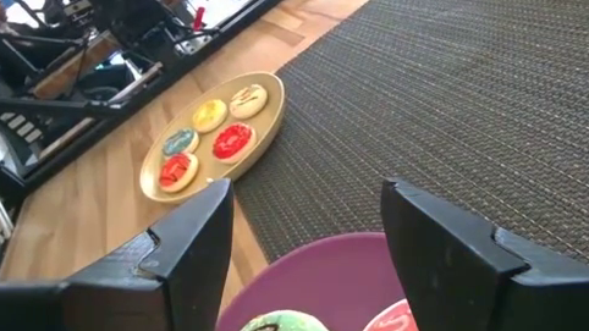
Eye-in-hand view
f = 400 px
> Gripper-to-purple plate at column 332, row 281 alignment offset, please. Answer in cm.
2.3 cm right and 11.5 cm down
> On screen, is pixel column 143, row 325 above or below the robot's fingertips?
below
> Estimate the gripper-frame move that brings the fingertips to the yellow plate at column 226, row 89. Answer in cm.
7.9 cm left, 7.2 cm down and 41.5 cm forward
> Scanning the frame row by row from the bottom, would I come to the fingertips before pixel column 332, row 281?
no
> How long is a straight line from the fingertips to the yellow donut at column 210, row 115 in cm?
40.4 cm
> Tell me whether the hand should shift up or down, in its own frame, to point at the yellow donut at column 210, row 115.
down
